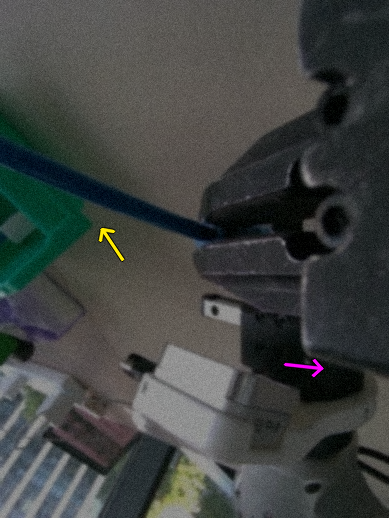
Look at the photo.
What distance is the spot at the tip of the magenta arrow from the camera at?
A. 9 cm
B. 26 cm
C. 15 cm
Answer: C. 15 cm
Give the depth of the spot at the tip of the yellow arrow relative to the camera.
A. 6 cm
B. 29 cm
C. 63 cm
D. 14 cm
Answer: B. 29 cm
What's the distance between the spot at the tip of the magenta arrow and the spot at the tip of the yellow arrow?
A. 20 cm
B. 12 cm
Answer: A. 20 cm
